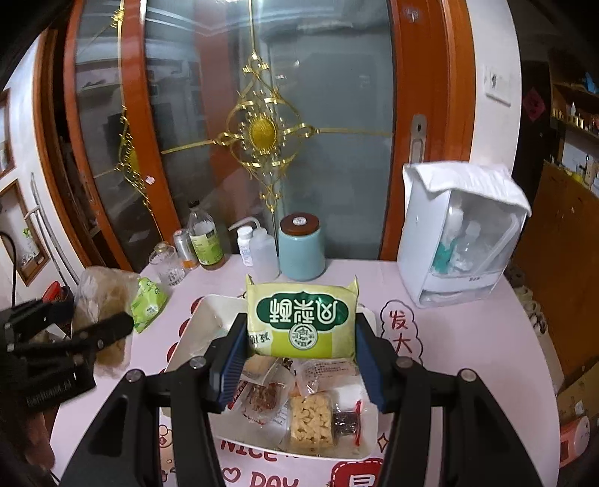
If the image is read out row by row starting from the top, is the packet at pixel [294, 320] reached before the white appliance at pixel [467, 214]? no
Suppose this photo were printed on window glass so it reads correctly from indoors. Seen from outdoors, is the white appliance at pixel [467, 214] to the right or left of the packet at pixel [294, 320]? left
If sunlight bounced off a mirror at the white appliance at pixel [467, 214] and landed on the packet at pixel [294, 320], which way in the frame would the reflected light travel, left or right? left
Towing the packet at pixel [294, 320] and the pale blue jar at pixel [300, 232] away from the lens together, is the pale blue jar at pixel [300, 232] the trailing one? no
